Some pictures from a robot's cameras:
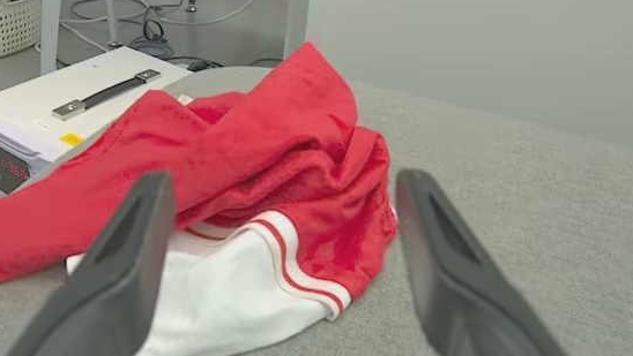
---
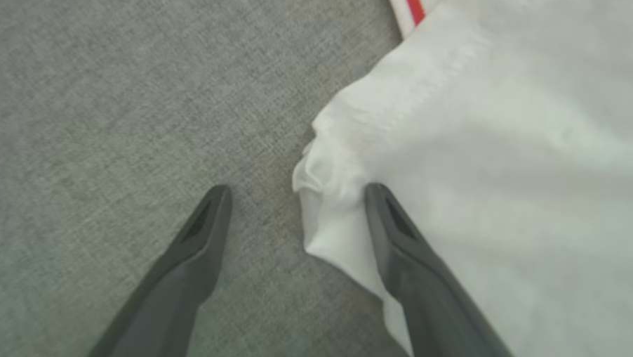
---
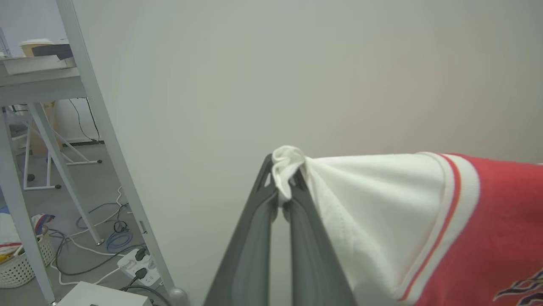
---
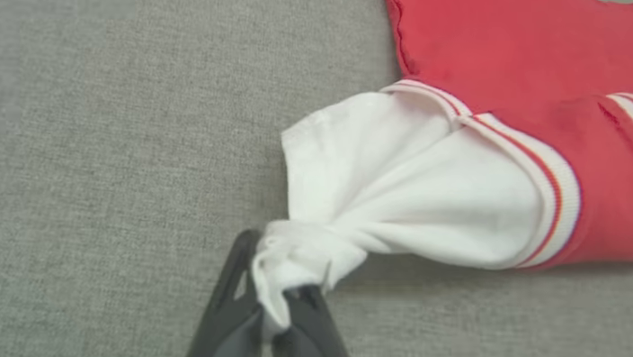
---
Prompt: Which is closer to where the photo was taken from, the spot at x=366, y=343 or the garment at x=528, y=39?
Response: the spot at x=366, y=343

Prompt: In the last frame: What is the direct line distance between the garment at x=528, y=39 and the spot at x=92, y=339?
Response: 10.9 inches

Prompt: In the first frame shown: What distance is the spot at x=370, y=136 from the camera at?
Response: 12.8 inches

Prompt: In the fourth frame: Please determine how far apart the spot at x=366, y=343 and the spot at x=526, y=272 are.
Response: 2.9 inches

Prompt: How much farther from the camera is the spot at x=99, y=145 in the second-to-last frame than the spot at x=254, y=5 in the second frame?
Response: 83.7 inches

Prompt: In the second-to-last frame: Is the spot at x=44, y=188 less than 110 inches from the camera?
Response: yes

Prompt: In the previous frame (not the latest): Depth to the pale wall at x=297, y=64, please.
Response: 10.4 inches

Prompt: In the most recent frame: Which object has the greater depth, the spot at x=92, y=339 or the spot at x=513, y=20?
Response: the spot at x=513, y=20

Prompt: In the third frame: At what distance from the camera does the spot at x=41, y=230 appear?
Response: 31.7 inches

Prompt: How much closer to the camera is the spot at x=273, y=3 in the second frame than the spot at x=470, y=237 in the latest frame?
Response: 1.4 inches

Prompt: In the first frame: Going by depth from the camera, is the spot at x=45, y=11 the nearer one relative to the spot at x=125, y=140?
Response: no

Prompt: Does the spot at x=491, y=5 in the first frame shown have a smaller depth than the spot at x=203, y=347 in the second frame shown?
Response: no

